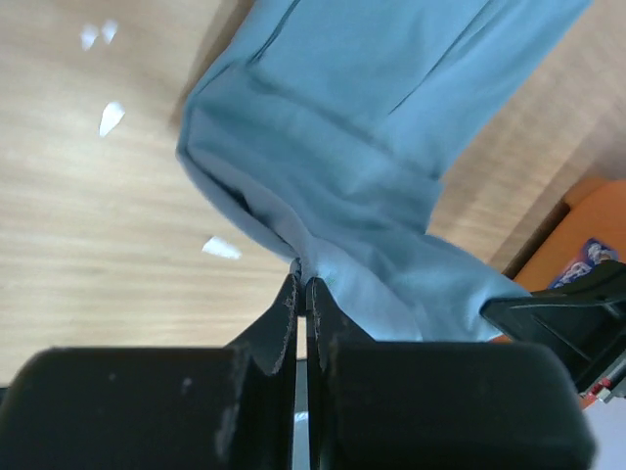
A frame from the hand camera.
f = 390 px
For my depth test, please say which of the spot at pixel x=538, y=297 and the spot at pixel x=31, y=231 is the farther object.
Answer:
the spot at pixel x=538, y=297
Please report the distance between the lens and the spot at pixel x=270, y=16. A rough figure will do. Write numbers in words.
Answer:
twenty-two centimetres
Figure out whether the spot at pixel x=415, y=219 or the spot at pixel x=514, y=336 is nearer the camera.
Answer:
the spot at pixel x=514, y=336
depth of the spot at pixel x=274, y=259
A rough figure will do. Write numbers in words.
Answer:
thirty-four centimetres
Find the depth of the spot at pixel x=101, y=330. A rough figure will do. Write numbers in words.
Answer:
thirty centimetres
